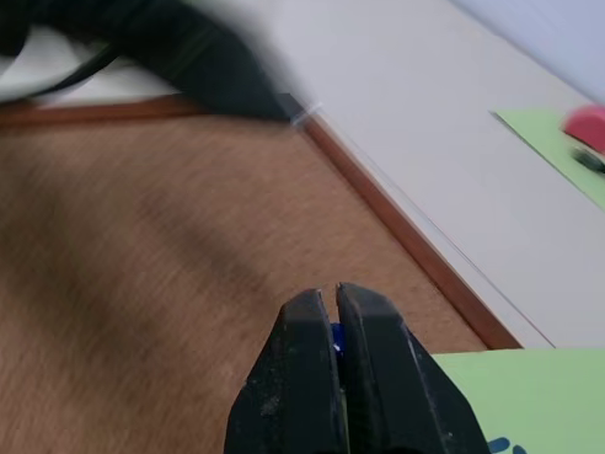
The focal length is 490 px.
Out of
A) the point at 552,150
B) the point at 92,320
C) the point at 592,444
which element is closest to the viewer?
the point at 592,444

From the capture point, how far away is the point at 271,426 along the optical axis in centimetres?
6.3

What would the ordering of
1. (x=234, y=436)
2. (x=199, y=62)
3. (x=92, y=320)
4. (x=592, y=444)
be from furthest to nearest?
(x=92, y=320) → (x=199, y=62) → (x=592, y=444) → (x=234, y=436)

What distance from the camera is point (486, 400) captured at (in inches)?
3.99

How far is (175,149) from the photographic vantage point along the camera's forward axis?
0.850ft

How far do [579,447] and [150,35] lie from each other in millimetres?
133

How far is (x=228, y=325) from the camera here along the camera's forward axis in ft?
0.63

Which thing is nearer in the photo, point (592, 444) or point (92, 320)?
point (592, 444)

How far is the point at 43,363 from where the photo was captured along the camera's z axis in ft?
0.52

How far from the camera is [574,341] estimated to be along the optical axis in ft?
0.88

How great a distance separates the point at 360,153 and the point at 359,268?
120mm

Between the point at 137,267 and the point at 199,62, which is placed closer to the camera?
the point at 199,62

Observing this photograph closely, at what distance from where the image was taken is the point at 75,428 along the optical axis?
14.6 cm

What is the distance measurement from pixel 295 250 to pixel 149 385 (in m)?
0.10

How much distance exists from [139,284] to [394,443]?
154 millimetres

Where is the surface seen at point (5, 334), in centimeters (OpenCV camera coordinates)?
(-10.2, 3.7, 15.9)

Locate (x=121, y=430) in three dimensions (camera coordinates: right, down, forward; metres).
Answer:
(-0.058, 0.065, 0.150)

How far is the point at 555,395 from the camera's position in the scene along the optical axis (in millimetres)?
103

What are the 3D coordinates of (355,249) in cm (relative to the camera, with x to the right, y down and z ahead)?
(2.7, 1.2, 24.9)

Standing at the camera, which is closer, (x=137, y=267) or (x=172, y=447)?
(x=172, y=447)

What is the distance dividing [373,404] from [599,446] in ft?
0.20

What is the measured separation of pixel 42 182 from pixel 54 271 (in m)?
0.05

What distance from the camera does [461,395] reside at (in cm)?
7.1
